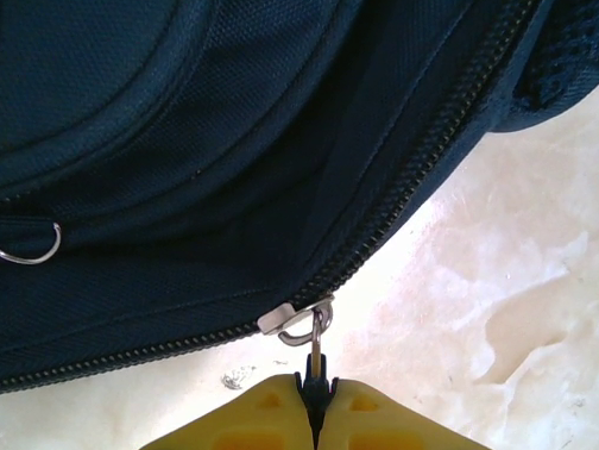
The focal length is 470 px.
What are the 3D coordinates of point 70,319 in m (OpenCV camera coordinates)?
(-0.043, 0.018, 0.088)

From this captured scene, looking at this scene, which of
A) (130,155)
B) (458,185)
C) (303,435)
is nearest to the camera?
(303,435)

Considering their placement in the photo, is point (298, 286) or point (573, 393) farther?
point (573, 393)

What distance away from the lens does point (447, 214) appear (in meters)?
0.144

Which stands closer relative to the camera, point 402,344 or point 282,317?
point 282,317

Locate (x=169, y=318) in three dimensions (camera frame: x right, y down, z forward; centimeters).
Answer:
(-2.3, 1.7, 8.5)

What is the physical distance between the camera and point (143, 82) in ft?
0.267

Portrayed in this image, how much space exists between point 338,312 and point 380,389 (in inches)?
1.21

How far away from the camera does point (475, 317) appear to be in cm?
15.1

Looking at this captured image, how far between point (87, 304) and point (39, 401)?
0.201 feet

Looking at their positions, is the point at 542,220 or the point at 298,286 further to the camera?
the point at 542,220

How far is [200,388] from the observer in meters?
0.137

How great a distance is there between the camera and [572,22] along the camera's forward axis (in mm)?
91

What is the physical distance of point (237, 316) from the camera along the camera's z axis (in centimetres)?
8.2

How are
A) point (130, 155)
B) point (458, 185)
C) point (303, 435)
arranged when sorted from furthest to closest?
point (458, 185), point (130, 155), point (303, 435)

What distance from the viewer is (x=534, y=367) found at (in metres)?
0.158

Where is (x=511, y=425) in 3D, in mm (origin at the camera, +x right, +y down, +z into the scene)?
(75, 71, 160)

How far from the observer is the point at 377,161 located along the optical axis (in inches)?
2.96

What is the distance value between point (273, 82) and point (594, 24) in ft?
0.211

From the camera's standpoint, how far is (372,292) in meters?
0.143

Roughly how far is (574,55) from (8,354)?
0.406 ft

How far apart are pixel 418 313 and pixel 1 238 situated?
114 mm

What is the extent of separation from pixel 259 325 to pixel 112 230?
41mm
